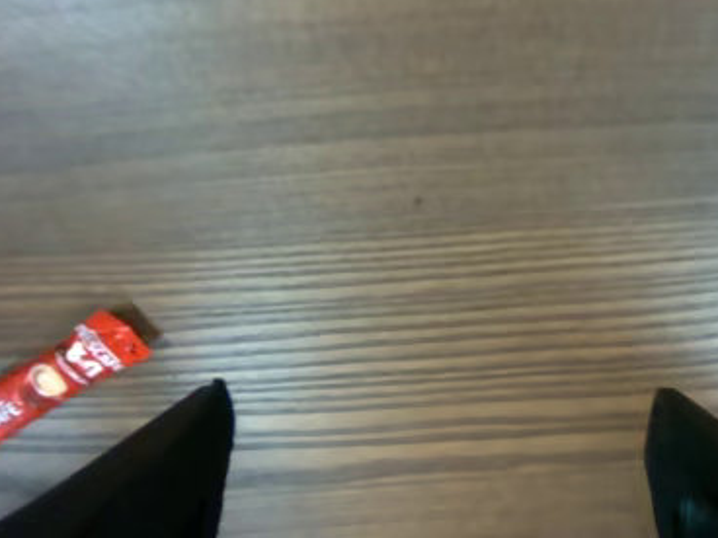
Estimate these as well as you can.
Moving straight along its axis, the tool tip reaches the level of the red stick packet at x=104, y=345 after 16.4 cm.
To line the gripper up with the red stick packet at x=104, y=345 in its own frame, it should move 15.8 cm left and 12.0 cm down.
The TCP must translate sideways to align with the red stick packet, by 15.8 cm left.
